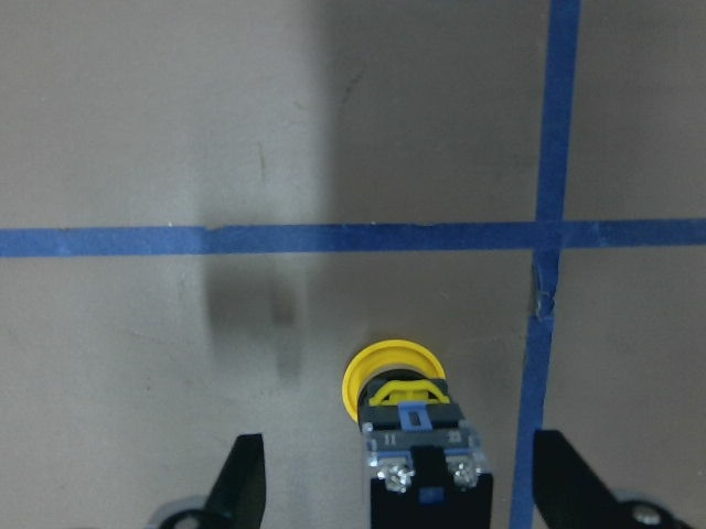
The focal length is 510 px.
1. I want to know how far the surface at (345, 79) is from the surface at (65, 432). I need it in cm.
~16.8 centimeters
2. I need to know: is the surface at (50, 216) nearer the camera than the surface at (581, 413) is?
yep
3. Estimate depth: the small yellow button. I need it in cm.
Approximately 13.2 centimeters.
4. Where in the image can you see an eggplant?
I can't find the eggplant in this picture.
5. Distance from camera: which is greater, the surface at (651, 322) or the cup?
The camera can't see the cup from here.
